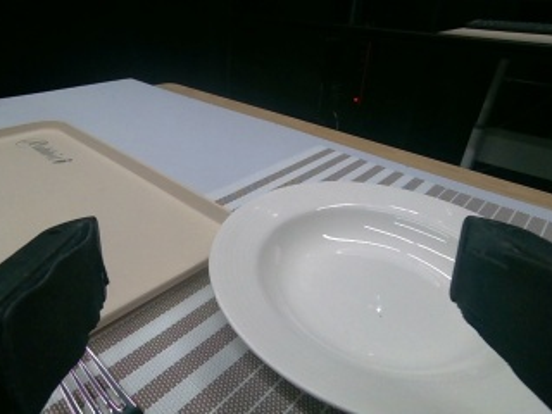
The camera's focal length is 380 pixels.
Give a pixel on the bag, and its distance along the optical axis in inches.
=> No bag in view.
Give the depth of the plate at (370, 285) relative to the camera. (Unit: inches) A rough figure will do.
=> 10
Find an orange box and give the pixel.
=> Orange box not found.
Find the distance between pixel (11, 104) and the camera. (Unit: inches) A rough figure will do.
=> 22
